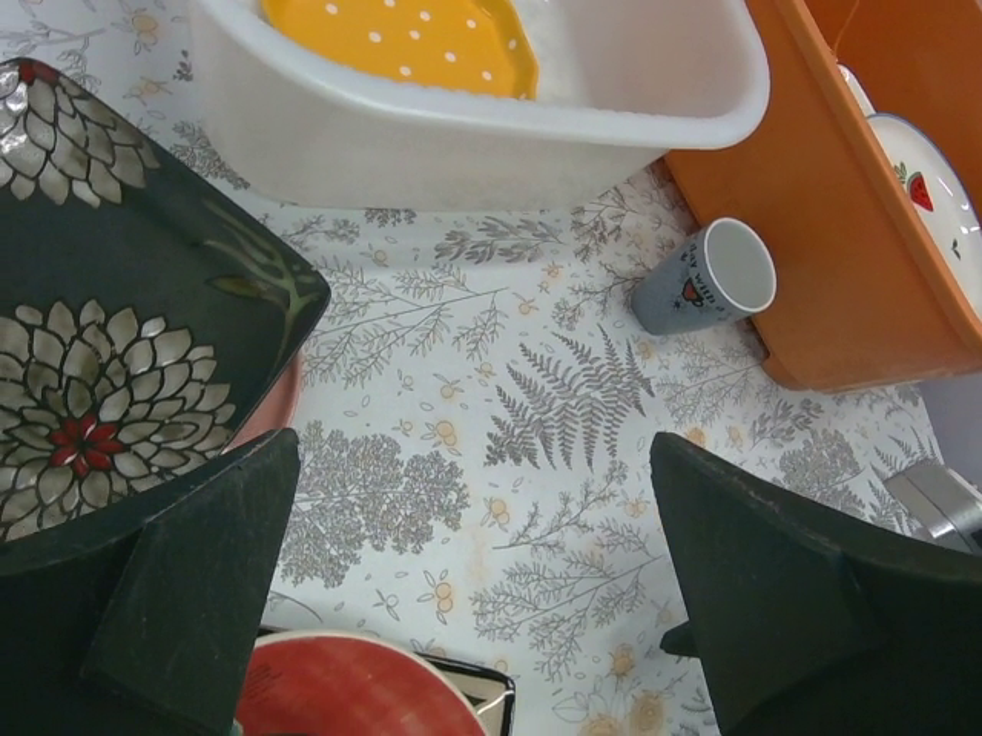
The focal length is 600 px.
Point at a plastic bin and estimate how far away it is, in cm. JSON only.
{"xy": [655, 75], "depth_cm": 42.8}
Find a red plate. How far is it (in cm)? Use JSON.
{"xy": [318, 683], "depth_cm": 28.4}
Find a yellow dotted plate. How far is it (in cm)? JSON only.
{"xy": [458, 45], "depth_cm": 43.8}
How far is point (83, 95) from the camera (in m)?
0.29
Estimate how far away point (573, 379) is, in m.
0.43
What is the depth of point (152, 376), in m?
0.29
